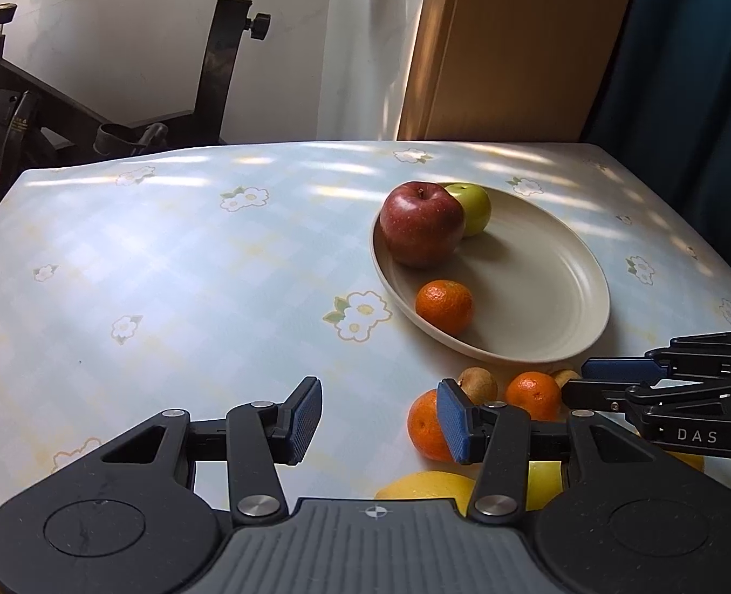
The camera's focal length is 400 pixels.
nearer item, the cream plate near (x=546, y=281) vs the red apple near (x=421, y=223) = the red apple
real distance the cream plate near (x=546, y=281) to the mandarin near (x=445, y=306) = 12.6 centimetres
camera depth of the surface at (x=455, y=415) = 11.7 centimetres
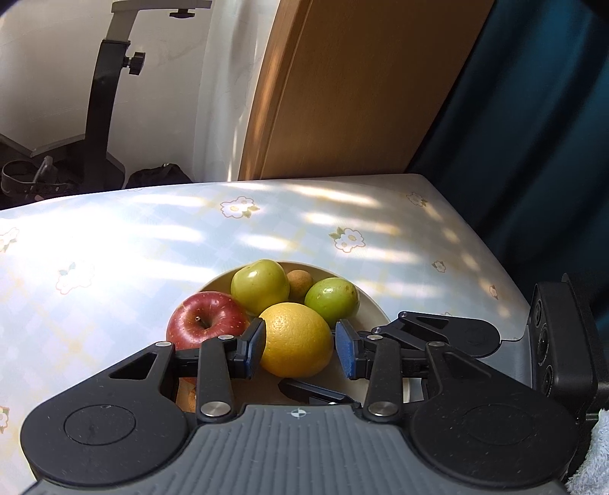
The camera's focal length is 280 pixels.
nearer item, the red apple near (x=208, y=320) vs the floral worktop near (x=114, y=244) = the red apple
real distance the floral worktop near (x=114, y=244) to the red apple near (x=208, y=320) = 16.1 centimetres
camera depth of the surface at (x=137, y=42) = 53.3 centimetres
